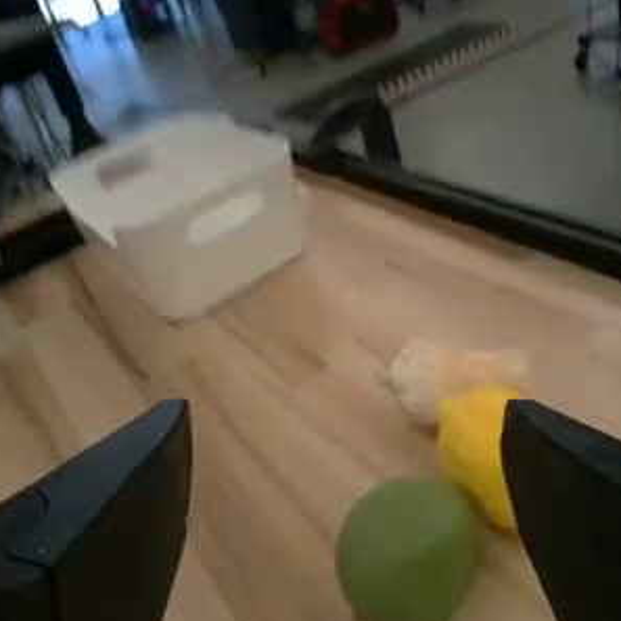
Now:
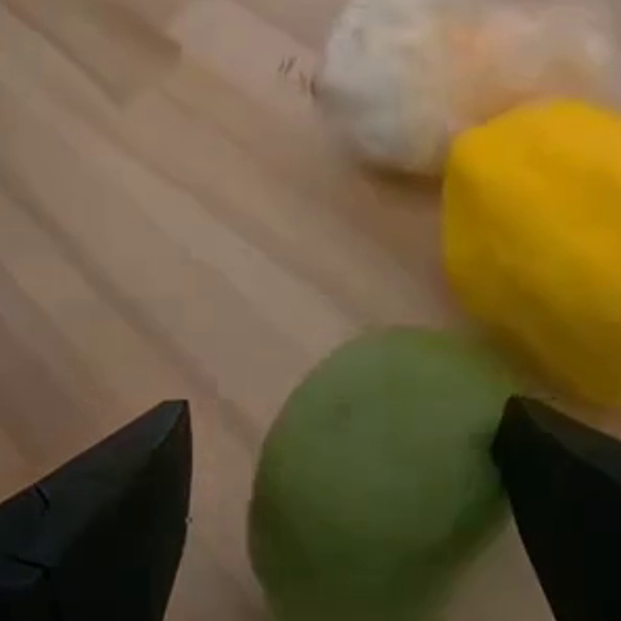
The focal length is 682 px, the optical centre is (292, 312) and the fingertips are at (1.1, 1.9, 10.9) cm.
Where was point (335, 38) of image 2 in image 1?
[396, 361]
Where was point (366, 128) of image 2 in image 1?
[406, 399]
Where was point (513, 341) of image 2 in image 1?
[461, 492]
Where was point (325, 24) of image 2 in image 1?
[394, 355]
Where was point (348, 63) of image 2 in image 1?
[399, 370]
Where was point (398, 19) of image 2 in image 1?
[423, 352]
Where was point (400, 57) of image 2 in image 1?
[422, 367]
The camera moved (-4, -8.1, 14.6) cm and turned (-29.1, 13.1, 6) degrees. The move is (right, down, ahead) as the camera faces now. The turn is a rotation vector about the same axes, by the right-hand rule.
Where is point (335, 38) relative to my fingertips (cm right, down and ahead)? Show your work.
Match in image 1: (396, 361)
Lens distortion: small
Without the rotation = (396, 361) rotated by (29.1, -13.1, -6) degrees = (224, -10)
Disparity in x = 224 - 335 = -111 px
Pixels from centre = 224 - 292 = -68 px
Depth = (focal length × move right - pixels from centre × move ahead) / disparity = (682 × (-4) - (-68) × 14.6) / (-111) = (-2728 - (-992.8)) / (-111) = -1735.2 / (-111) = 15.6 cm
Right of the camera = (x - centre x) × depth / focal length = (335 - 292) × 15.6 / 682 = 1.0 cm
Down from the camera = (y - centre y) × depth / focal length = (38 - 312) × 15.6 / 682 = -6.3 cm
Offset = (right, down, depth) - fingertips = (1.0, -6.3, 15.6) - (1.1, 1.9, 10.9) = (-0.1, -8.2, 4.7) cm
Between the fingers? no
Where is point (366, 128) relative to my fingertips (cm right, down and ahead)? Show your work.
Match in image 1: (406, 399)
Lens distortion: small
Without the rotation = (406, 399) rotated by (29.1, -13.1, -6) degrees = (238, 34)
Disparity in x = 238 - 366 = -128 px
Pixels from centre = 238 - 292 = -54 px
Depth = (focal length × move right - pixels from centre × move ahead) / disparity = (682 × (-4) - (-54) × 14.6) / (-128) = (-2728 - (-788.4)) / (-128) = -1939.6 / (-128) = 15.2 cm
Right of the camera = (x - centre x) × depth / focal length = (366 - 292) × 15.2 / 682 = 1.6 cm
Down from the camera = (y - centre y) × depth / focal length = (128 - 312) × 15.2 / 682 = -4.1 cm
Offset = (right, down, depth) - fingertips = (1.6, -4.1, 15.2) - (1.1, 1.9, 10.9) = (0.5, -6.0, 4.3) cm
Between the fingers? no
